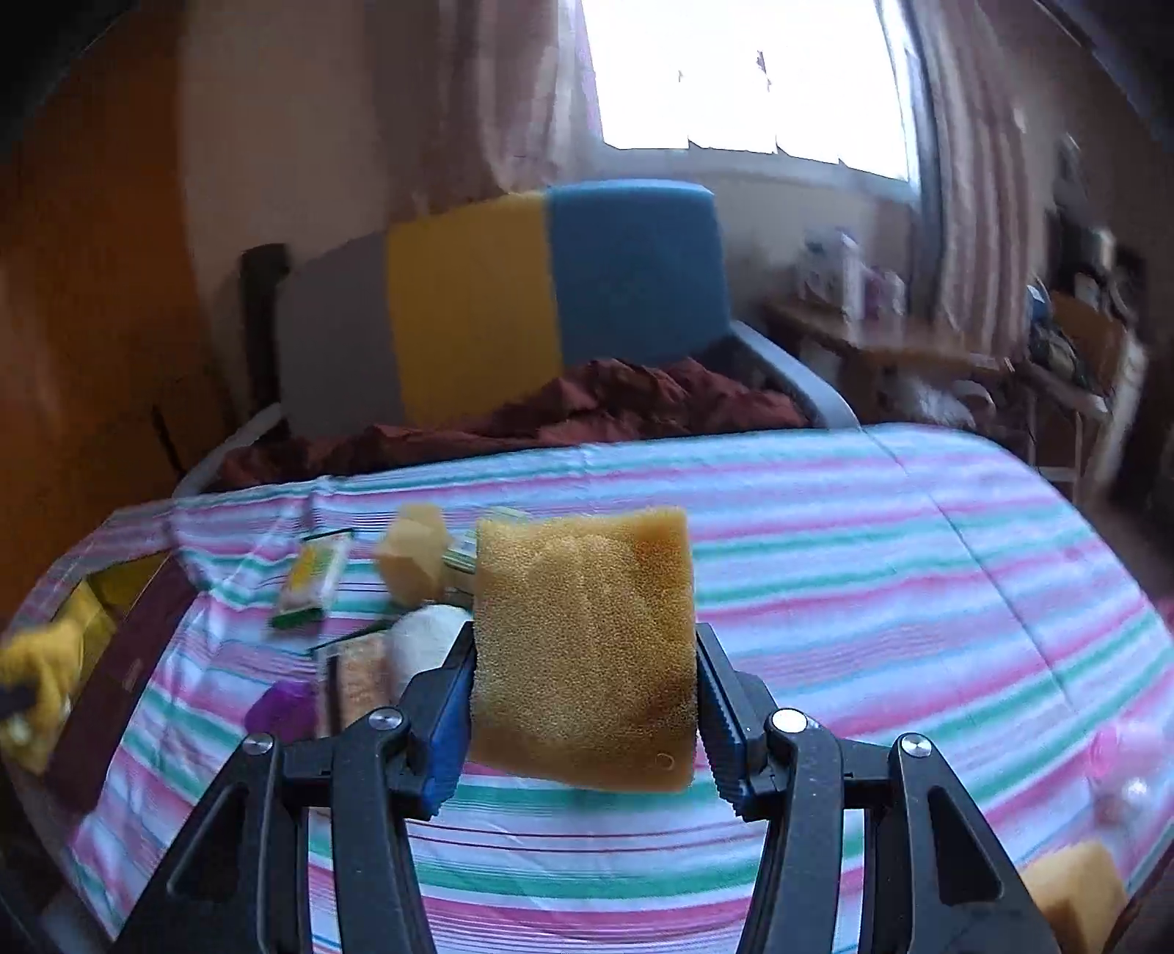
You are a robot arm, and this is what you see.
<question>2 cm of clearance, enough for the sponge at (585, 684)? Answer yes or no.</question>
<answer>no</answer>
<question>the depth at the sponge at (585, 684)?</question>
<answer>9.7 cm</answer>
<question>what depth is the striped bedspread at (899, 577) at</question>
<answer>27.7 cm</answer>
